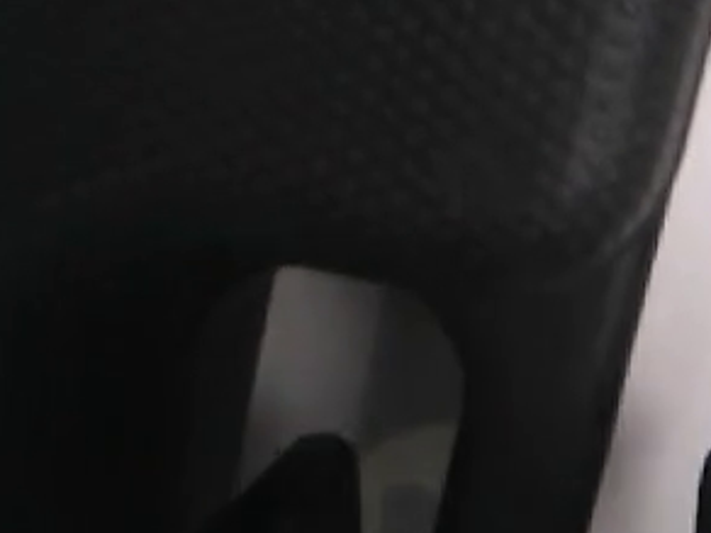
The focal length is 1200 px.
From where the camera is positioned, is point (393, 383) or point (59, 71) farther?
point (393, 383)

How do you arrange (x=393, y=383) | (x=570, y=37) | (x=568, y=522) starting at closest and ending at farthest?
1. (x=570, y=37)
2. (x=568, y=522)
3. (x=393, y=383)

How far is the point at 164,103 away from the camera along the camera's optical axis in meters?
0.089

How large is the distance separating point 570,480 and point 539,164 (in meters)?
0.033

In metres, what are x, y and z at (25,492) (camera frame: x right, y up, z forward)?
(-0.026, -0.018, 0.100)

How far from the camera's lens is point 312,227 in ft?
0.295

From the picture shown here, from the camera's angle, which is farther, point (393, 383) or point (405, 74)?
point (393, 383)

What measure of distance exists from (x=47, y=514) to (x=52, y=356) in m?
0.014

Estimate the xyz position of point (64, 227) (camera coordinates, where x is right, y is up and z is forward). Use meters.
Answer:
(-0.021, 0.003, 0.093)

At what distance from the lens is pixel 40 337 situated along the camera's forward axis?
0.096 m

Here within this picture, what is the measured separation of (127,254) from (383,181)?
0.067 ft

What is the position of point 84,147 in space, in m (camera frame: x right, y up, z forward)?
(-0.019, 0.009, 0.091)

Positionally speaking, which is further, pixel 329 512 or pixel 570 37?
pixel 329 512

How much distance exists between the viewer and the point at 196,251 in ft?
0.305

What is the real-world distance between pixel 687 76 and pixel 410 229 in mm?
23

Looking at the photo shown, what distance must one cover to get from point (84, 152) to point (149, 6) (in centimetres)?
1.2

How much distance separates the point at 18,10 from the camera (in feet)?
0.294

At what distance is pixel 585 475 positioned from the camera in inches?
4.10

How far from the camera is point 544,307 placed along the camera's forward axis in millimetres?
99

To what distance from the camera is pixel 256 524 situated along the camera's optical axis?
0.097m

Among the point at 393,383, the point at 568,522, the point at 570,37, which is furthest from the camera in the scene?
the point at 393,383

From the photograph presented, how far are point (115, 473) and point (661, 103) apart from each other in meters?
0.055

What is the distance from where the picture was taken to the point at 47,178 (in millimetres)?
92
